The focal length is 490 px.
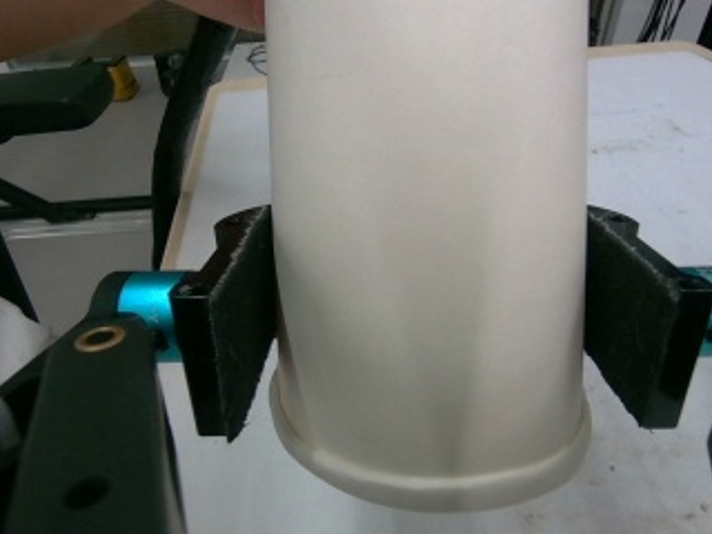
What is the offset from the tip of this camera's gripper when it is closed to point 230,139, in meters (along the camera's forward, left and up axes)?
(0.294, 0.118, 0.112)

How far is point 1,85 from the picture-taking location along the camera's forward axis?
381 millimetres

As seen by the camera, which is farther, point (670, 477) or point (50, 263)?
point (50, 263)

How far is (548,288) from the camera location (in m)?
0.083

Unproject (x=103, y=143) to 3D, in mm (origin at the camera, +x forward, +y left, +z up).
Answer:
(1847, 937, 461)

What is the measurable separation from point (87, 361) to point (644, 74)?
1.814ft

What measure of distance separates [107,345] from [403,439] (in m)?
0.050

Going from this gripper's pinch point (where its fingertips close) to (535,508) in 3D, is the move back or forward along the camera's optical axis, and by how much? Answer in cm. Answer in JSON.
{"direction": "forward", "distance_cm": 5.5}

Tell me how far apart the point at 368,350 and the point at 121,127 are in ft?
7.064

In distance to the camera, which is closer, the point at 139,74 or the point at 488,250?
the point at 488,250

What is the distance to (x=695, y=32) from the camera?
1.164 meters

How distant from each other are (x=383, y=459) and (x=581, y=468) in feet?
0.412

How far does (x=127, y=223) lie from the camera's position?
1434 mm

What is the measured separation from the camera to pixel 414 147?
2.92 inches

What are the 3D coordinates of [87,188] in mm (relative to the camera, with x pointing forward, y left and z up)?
(1591, 856, 253)

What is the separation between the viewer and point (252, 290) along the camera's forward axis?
3.62 inches

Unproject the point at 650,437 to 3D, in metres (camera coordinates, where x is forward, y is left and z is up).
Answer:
(0.182, -0.116, -0.067)

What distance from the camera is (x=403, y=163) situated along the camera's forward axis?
0.246ft

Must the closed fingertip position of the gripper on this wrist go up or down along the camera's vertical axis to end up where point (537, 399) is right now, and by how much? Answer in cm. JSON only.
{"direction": "down", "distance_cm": 1.8}

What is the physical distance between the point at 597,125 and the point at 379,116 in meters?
0.378

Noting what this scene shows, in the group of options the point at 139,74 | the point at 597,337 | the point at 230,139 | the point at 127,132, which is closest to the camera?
the point at 597,337

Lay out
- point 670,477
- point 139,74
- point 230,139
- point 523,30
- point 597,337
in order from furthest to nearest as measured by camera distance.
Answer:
point 139,74, point 230,139, point 670,477, point 597,337, point 523,30

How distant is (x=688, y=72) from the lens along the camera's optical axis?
1.522 feet

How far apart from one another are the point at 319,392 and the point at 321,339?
1.1 centimetres

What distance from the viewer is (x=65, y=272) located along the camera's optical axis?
1284mm

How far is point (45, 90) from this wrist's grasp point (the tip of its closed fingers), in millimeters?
378

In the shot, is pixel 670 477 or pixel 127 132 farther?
pixel 127 132
